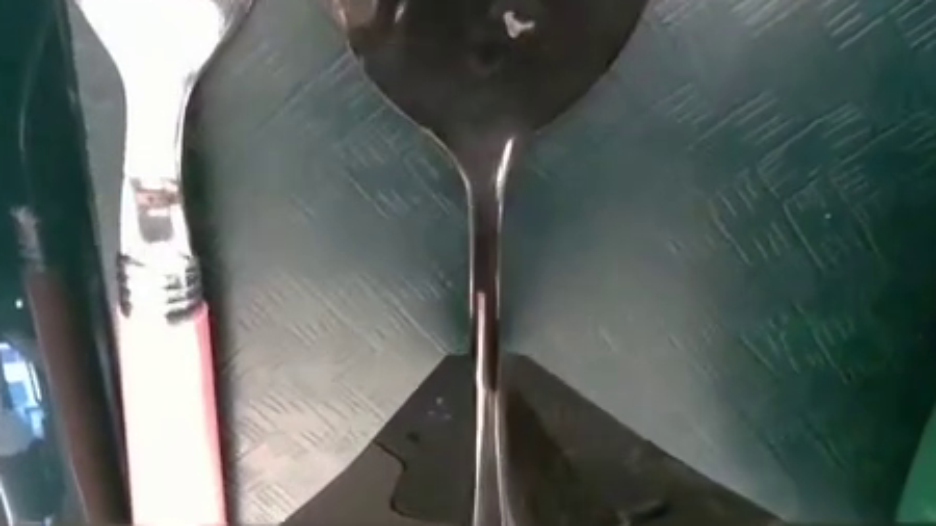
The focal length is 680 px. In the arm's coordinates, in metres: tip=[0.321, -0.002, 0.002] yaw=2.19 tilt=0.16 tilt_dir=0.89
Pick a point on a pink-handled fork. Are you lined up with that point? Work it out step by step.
Pink-handled fork: at (171, 366)
Going straight down, the gripper lands at: (478, 350)
Gap right in the picture ≈ -0.051 m
Gap up in the picture ≈ 0.003 m
Picture right, in the arm's axes = (cos(yaw), sin(yaw)) = (cos(2.19), sin(2.19)) = (-0.580, 0.814)
Picture up, in the arm's axes = (-sin(yaw), cos(yaw)) = (-0.814, -0.580)
Move = gap right × picture right + gap up × picture up = -0.051 × (-0.580, 0.814) + 0.003 × (-0.814, -0.580) = (0.027, -0.043) m
Goal = tip + move = (0.321, -0.002) + (0.027, -0.043) = (0.348, -0.045) m
Length of the move = √(0.027² + (-0.043)²) = 0.051 m
Lined up (within 0.02 m)? 0.051 ≥ 0.02, so no
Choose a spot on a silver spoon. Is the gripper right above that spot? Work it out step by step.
Silver spoon: at (481, 13)
Going straight down, the gripper lands at: (478, 350)
Gap right in the picture ≈ -0.002 m
Gap up in the picture ≈ 0.056 m
Picture right, in the arm's axes = (cos(yaw), sin(yaw)) = (cos(2.19), sin(2.19)) = (-0.580, 0.814)
Picture up, in the arm's axes = (-sin(yaw), cos(yaw)) = (-0.814, -0.580)
Move = gap right × picture right + gap up × picture up = -0.002 × (-0.580, 0.814) + 0.056 × (-0.814, -0.580) = (-0.044, -0.034) m
Goal = tip + move = (0.321, -0.002) + (-0.044, -0.034) = (0.277, -0.036) m
Length of the move = √((-0.044)² + (-0.034)²) = 0.056 m
Lined up (within 0.02 m)? 0.056 ≥ 0.02, so no
